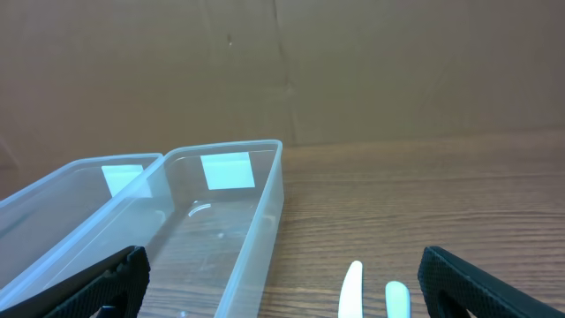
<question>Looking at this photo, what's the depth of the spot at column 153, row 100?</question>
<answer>Its depth is about 65.5 centimetres.</answer>
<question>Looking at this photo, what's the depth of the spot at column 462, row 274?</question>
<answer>Its depth is about 7.3 centimetres.</answer>
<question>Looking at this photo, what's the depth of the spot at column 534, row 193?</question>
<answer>Its depth is about 38.1 centimetres.</answer>
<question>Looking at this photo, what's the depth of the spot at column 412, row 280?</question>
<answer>Its depth is about 29.3 centimetres.</answer>
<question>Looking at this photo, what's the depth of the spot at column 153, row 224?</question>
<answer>Its depth is about 42.3 centimetres.</answer>
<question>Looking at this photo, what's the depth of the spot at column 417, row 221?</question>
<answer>Its depth is about 36.8 centimetres.</answer>
